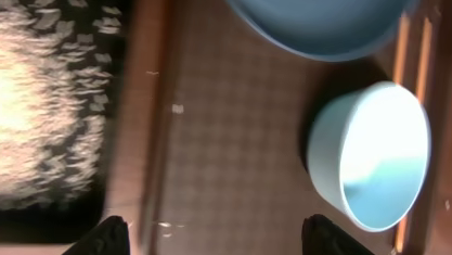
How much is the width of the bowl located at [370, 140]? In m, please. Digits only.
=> 0.114
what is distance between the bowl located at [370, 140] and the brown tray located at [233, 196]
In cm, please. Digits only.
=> 14.3
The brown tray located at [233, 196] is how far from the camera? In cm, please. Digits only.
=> 29.9
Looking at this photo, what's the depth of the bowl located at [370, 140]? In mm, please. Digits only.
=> 332
